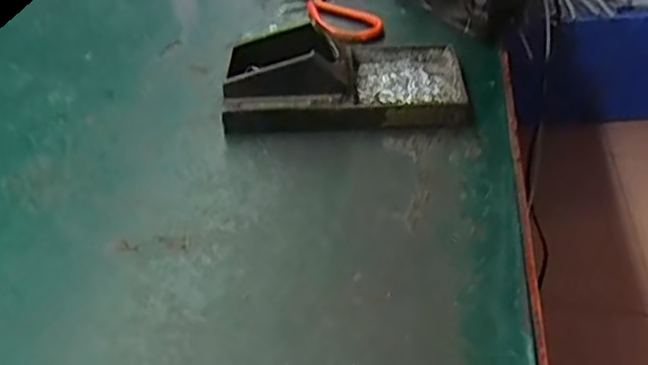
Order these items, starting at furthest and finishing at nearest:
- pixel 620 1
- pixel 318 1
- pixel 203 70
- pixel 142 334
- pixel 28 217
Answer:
pixel 620 1
pixel 318 1
pixel 203 70
pixel 28 217
pixel 142 334

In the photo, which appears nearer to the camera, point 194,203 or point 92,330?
point 92,330

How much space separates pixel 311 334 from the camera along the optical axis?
0.995 ft

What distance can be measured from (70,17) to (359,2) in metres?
0.259

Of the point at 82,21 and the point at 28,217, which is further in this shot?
the point at 82,21

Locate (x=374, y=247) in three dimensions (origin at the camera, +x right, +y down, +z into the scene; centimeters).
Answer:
(2.7, 3.5, 34.6)

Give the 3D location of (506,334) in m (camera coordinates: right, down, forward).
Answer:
(0.084, 0.070, 0.298)

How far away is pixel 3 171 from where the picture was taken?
1.334ft

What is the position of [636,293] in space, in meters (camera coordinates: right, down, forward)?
(0.611, 0.217, 1.264)

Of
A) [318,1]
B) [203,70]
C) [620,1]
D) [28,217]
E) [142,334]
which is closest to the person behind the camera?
[142,334]

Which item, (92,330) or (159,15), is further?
(159,15)

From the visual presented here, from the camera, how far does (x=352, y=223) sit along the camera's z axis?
0.362 metres

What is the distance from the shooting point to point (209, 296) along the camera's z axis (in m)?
0.322

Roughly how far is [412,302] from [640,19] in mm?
1352

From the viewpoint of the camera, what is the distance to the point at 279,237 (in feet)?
1.160

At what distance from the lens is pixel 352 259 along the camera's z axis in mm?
338

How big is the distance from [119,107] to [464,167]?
0.242 m

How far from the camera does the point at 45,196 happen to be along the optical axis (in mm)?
385

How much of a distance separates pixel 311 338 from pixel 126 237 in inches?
4.86

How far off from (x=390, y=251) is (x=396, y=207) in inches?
1.24

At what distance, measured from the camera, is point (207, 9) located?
0.574 meters

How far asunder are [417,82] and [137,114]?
0.642 feet

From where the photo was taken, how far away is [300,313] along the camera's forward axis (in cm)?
31.3
